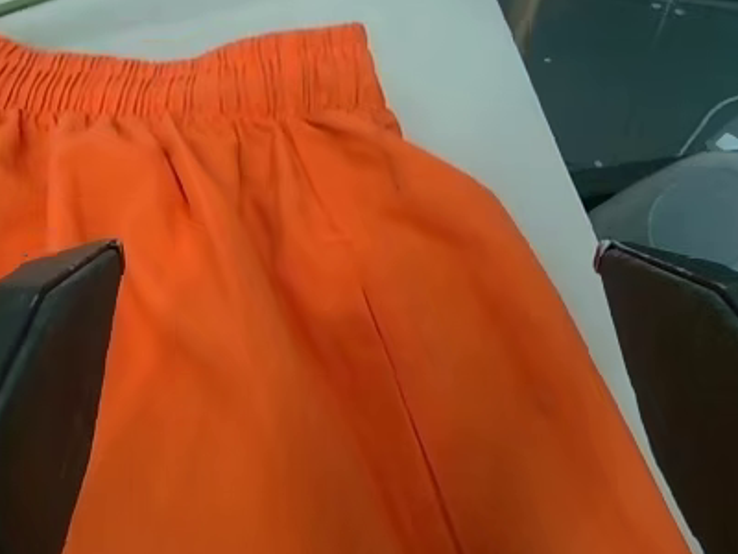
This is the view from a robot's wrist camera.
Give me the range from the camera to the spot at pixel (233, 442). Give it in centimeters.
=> 16.2 cm.
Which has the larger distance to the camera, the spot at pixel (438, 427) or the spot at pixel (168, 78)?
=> The spot at pixel (168, 78).
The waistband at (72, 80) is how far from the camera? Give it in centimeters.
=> 22.0 cm.
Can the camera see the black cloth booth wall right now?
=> No.
